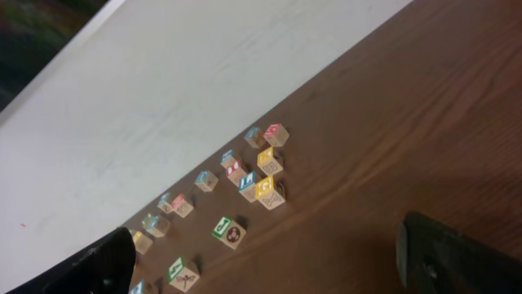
1. How far must you still advance to be level with the pale block near <229, 232> in meters? Roughly is fine. Answer in a sentence.
That'd be 0.20 m.
2. Based on this wrist cam shot, is the pale block near <229, 232> left of where the TCP is now? Reply YES or NO.
YES
